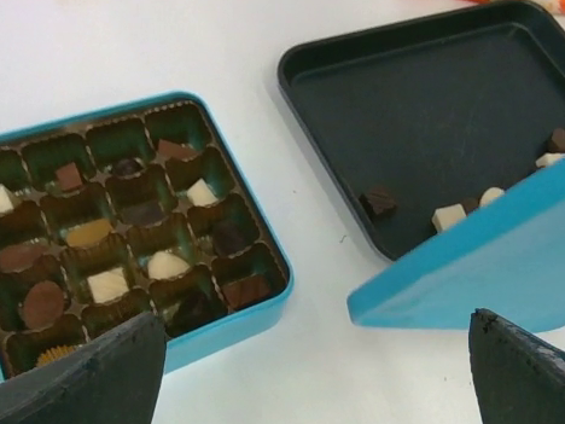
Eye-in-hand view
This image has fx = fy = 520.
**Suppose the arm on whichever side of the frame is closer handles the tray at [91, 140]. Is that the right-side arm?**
no

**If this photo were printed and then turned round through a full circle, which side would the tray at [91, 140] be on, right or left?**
left

